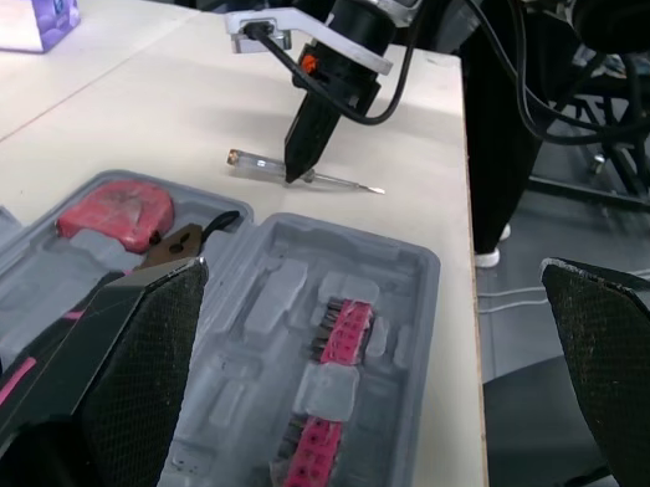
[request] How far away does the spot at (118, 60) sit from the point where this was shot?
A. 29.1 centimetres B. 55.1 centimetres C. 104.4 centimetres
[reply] B
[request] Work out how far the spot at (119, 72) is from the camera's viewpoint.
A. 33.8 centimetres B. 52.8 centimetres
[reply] B
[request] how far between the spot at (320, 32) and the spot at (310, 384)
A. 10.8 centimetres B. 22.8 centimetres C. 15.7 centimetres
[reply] B
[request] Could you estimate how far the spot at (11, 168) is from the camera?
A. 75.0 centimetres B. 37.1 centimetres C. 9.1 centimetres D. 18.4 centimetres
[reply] B
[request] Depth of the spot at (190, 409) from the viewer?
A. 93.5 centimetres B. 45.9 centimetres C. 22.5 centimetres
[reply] C
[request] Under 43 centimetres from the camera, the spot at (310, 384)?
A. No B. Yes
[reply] B
